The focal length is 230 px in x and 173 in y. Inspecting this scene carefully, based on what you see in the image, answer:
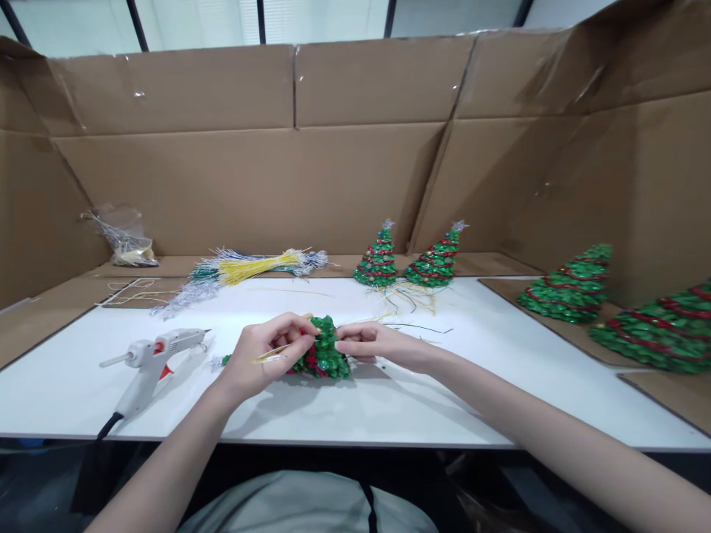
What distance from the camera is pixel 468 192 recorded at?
0.739m

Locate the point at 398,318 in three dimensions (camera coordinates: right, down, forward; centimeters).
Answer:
(7.4, 12.7, 47.2)

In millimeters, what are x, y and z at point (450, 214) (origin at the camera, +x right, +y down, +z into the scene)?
(257, -199, 774)

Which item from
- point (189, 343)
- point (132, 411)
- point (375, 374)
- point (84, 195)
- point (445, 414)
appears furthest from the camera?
point (84, 195)

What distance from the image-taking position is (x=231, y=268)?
1.718 ft

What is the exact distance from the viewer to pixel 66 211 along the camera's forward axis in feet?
1.344

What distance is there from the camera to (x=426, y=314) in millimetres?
496

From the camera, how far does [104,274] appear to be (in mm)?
474

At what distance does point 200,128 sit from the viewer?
1.535ft

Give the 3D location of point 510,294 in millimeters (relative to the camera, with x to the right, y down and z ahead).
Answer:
(311, 77, 609)

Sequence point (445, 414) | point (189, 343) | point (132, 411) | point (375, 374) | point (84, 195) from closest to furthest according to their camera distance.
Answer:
point (132, 411), point (189, 343), point (445, 414), point (375, 374), point (84, 195)

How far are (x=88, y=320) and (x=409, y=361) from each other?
550 mm

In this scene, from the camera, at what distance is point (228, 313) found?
1.325 feet

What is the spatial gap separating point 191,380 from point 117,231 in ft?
2.131

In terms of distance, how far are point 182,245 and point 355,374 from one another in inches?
26.23

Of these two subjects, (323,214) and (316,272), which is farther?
(323,214)

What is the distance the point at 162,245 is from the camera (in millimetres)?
601

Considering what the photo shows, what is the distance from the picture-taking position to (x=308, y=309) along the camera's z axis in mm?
455

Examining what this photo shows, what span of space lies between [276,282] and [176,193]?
439 millimetres

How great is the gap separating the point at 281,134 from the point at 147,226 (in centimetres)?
51.3

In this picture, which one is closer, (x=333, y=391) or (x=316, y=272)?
(x=333, y=391)

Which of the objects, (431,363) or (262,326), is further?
(431,363)

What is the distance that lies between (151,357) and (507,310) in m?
0.602
